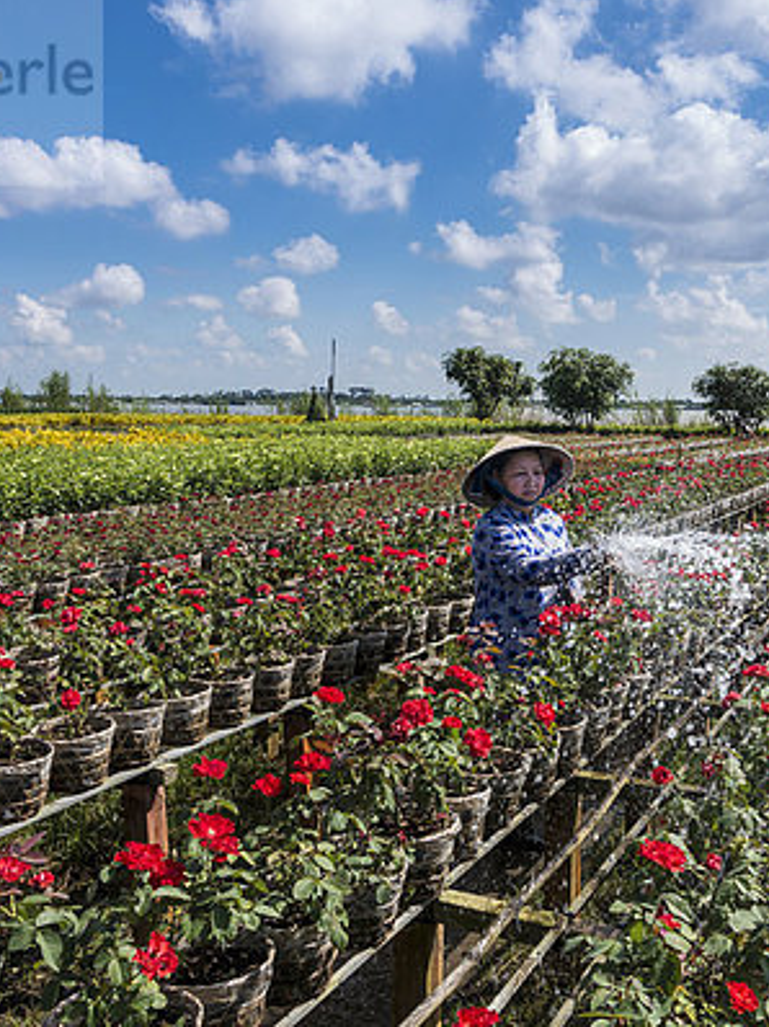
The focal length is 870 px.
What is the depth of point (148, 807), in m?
3.432
